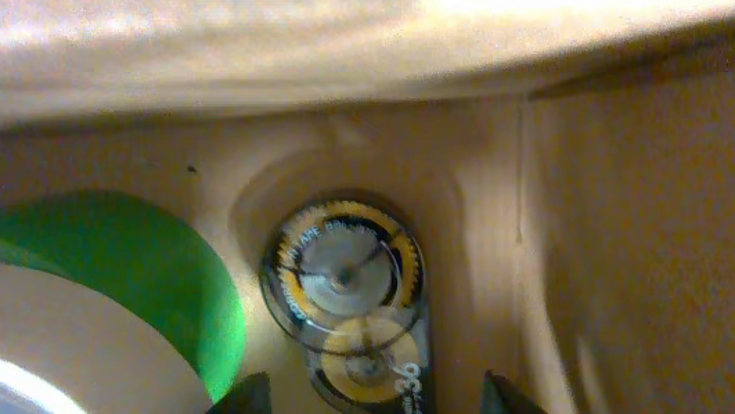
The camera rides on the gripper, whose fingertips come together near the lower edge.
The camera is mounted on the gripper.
gripper tip distance to the green roll	7.6 cm
